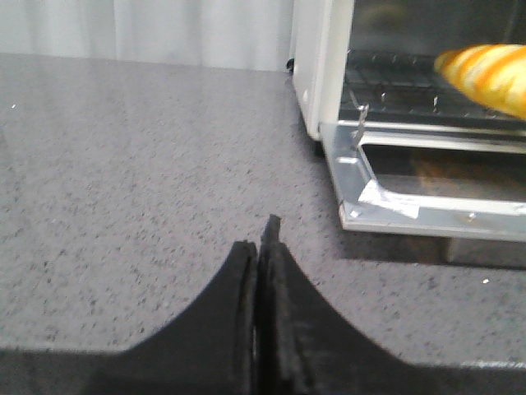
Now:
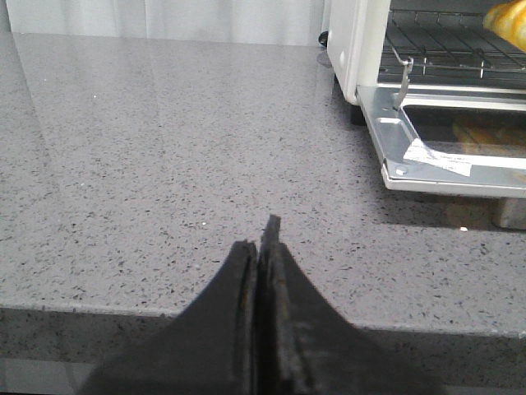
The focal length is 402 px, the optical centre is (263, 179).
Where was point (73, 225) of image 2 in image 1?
[45, 263]
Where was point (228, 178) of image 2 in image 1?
[197, 212]
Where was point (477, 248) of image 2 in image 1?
[426, 282]
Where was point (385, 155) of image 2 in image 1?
[342, 196]
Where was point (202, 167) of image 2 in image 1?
[173, 201]
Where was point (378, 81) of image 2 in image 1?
[338, 118]
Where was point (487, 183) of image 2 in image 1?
[433, 222]
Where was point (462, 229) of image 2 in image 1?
[413, 264]
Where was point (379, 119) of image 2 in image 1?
[338, 159]
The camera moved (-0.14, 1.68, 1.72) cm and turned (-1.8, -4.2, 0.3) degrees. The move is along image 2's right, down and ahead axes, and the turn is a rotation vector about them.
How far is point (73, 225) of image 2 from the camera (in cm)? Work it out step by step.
In image 1: (45, 263)
Lens distortion: small
Corrected for the turn = (45, 263) rotated by (1.8, 4.2, -0.3) degrees = (83, 248)
Shift in y = 248 − 225 = 23 px
Pixels from centre = 248 − 179 = 69 px
Depth = (focal length × move down − pixels from centre × move ahead) / shift = (402 × 1.68 − 69 × 1.72) / 23 = (675.36 − 118.68) / 23 = 556.68 / 23 = 24.2 cm
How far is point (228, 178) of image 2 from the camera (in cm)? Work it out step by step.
In image 1: (197, 212)
Lens distortion: small
Corrected for the turn = (197, 212) rotated by (1.8, 4.2, -0.3) degrees = (227, 199)
Shift in y = 199 − 178 = 21 px
Pixels from centre = 199 − 179 = 20 px
Depth = (focal length × move down − pixels from centre × move ahead) / shift = (402 × 1.68 − 20 × 1.72) / 21 = (675.36 − 34.4) / 21 = 640.96 / 21 = 30.5 cm
